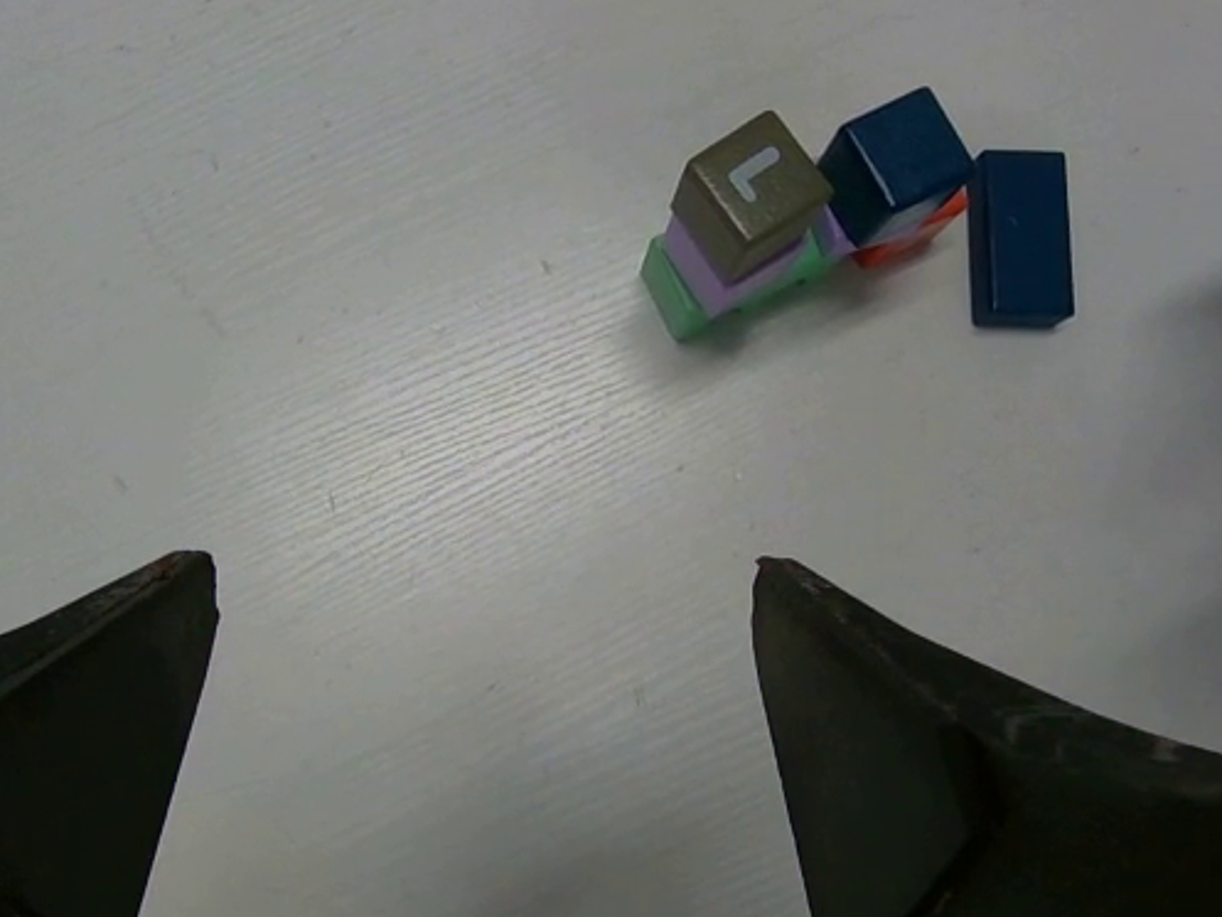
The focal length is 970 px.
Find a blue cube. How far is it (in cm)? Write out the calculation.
Location: (1019, 227)
Edge pixels: (1021, 153), (1021, 325)
Size in the image = 325 − 153 = 172 px
Actual size ≈ 6.1 cm
Distance from the camera = focal length × actual size ÷ size in the image = 970 × 6.1 ÷ 172 = 34.4 cm
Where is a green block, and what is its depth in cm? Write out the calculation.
Location: (687, 323)
Edge pixels: (647, 254), (694, 335)
Size in the image = √((694 − 647)² + (335 − 254)²) = 94 px
Actual size ≈ 3.1 cm
Distance from the camera = focal length × actual size ÷ size in the image = 970 × 3.1 ÷ 94 = 32.0 cm
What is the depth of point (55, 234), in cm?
34.6
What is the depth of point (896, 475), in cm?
33.0
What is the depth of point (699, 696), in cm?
32.0
